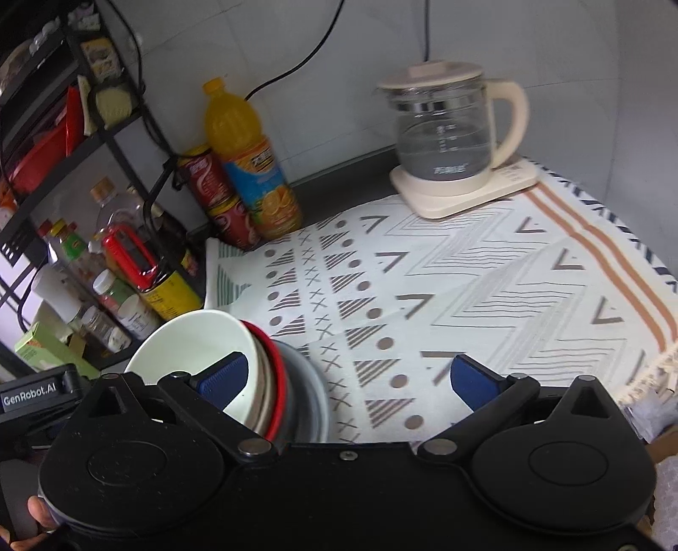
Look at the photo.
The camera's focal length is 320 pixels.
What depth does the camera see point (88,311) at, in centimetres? It's 38.4 cm away.
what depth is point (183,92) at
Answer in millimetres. Maybe 374 mm.
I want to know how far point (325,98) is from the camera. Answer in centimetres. Somewhere near 45.1 cm.
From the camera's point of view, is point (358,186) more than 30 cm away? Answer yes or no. Yes.
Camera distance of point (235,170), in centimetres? About 40.8 cm from the camera.
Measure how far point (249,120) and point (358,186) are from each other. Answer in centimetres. About 22.0 cm apart.
